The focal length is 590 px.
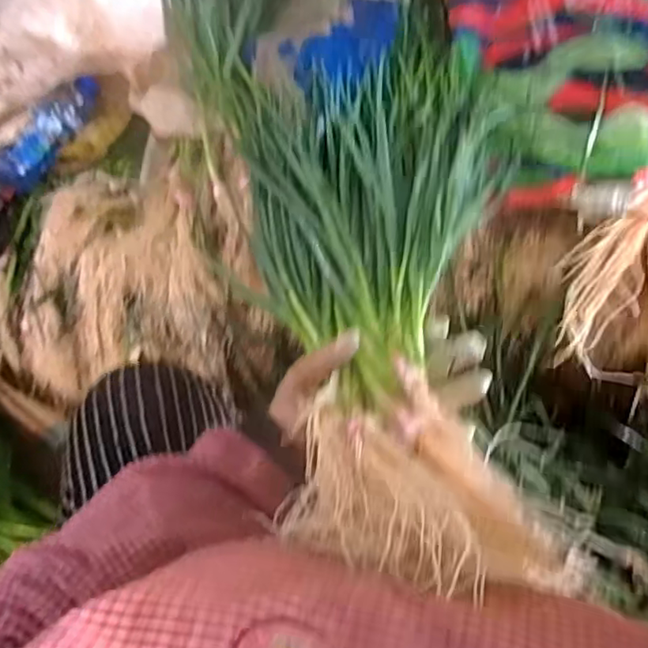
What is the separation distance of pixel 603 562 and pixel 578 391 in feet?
0.67

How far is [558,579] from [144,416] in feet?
1.62

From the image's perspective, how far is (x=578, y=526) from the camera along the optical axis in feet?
2.33

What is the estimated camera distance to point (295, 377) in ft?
1.46

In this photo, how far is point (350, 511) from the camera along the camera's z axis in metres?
0.34

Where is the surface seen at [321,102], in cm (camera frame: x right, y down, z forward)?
(-0.5, -28.4, 72.9)

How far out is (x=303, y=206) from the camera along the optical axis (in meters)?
0.63

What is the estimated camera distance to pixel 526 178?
0.65 metres

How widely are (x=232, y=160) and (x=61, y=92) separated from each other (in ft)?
1.12

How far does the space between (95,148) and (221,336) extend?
341mm

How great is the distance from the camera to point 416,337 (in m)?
0.44

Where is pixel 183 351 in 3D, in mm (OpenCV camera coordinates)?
(-187, 34, 775)

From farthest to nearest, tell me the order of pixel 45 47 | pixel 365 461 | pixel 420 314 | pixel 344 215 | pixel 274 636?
pixel 45 47
pixel 344 215
pixel 420 314
pixel 365 461
pixel 274 636

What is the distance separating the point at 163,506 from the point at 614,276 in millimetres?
336

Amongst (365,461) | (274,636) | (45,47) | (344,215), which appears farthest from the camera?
(45,47)

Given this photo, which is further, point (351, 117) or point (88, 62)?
point (88, 62)

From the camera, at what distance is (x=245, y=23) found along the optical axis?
2.831 ft

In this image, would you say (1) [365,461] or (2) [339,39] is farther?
(2) [339,39]

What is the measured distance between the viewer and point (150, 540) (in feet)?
1.25

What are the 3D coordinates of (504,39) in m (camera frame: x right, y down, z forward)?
(0.250, -0.398, 0.808)

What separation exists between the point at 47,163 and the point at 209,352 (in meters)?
0.40

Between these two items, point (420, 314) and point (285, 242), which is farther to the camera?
point (285, 242)

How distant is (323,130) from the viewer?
27.83 inches
